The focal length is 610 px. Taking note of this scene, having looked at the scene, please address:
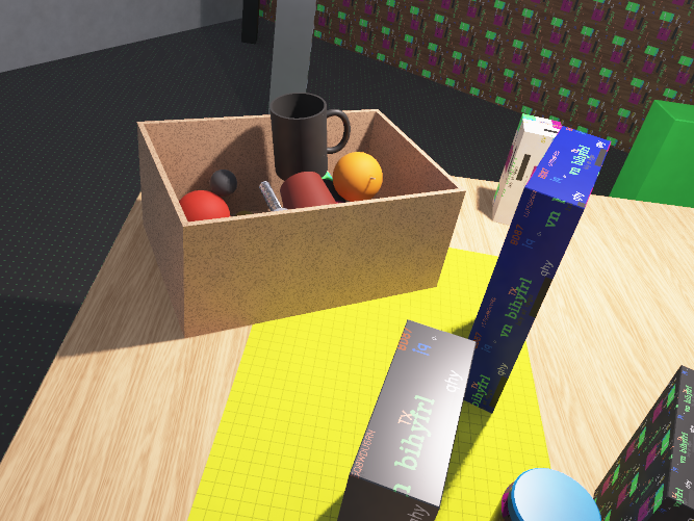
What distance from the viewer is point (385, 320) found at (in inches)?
33.50

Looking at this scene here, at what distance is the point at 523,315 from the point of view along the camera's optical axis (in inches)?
25.79

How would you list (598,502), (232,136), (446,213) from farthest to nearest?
(232,136)
(446,213)
(598,502)

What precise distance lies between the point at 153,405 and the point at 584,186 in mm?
512

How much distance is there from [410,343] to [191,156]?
542mm

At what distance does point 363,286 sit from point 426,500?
48.6cm

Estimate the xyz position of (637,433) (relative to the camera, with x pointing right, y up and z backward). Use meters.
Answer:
(0.286, -0.170, -0.604)

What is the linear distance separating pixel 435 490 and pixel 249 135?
66.2 centimetres

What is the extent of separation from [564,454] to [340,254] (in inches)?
14.20

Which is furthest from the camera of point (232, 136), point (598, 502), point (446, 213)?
point (232, 136)

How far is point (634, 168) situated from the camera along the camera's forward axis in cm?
251.8

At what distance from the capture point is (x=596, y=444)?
0.732 m

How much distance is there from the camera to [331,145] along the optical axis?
1.001 metres

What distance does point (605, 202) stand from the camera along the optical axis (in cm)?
123.7

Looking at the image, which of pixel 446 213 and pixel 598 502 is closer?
pixel 598 502

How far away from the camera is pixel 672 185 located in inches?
96.31

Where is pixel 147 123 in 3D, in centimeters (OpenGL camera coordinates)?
(-27.5, 18.9, -84.6)

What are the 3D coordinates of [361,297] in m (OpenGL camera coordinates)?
(0.020, -0.053, -0.869)

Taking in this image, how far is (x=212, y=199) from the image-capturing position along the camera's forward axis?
881 mm

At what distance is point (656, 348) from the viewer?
89.1cm

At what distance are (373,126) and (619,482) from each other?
64.7 cm
